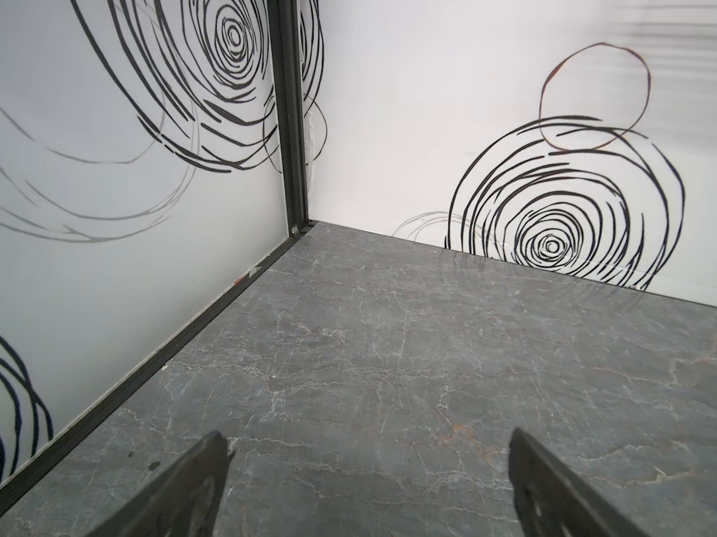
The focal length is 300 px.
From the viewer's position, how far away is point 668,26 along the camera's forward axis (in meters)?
0.329

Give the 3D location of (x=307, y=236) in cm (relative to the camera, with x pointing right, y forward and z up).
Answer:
(-8.1, 48.7, 4.7)

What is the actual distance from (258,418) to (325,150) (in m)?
0.424

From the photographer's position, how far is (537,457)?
76 mm

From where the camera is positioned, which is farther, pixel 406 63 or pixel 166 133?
pixel 406 63

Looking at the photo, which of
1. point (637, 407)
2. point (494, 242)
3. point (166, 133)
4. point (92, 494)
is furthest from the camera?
point (494, 242)

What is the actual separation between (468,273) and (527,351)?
0.138 meters

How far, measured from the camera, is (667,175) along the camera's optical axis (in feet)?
1.261

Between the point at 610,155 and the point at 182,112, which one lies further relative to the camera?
the point at 610,155

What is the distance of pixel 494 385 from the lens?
0.897 feet

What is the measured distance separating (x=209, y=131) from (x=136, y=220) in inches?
5.19

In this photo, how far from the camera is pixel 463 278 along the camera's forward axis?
0.414 meters

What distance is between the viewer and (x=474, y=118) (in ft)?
1.429

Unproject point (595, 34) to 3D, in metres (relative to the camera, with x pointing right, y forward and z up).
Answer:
(0.283, 0.353, 0.262)

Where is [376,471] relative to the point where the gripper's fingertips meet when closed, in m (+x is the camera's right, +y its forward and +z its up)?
(0.011, 0.119, -0.083)

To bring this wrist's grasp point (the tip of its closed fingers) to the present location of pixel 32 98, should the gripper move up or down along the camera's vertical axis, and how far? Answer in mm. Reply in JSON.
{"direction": "up", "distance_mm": 164}

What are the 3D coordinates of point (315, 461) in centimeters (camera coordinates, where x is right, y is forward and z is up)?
(-3.1, 21.7, -13.0)

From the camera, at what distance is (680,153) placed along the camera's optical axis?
0.371 metres

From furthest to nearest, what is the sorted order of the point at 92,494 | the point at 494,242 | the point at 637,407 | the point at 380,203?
1. the point at 380,203
2. the point at 494,242
3. the point at 637,407
4. the point at 92,494

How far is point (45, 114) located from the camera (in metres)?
0.230

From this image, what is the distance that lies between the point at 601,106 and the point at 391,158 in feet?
0.939

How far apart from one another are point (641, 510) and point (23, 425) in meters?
0.467

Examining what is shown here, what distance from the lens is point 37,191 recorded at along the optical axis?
23.3cm

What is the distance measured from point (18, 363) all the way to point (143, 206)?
15.1 cm

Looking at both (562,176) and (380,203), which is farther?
(380,203)

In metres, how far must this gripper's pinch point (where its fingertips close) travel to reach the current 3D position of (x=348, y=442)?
0.153

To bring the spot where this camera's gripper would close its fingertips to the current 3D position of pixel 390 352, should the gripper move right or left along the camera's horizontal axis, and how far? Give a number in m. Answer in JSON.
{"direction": "right", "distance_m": 0.030}
